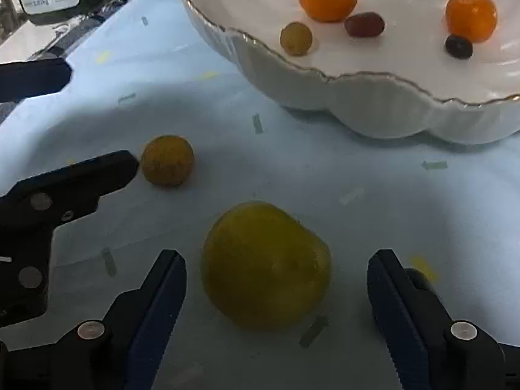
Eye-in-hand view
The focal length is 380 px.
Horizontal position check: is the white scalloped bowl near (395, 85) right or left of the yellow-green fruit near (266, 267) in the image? right
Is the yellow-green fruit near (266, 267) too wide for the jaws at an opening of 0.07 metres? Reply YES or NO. NO
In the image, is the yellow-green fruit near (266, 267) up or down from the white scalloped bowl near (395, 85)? down
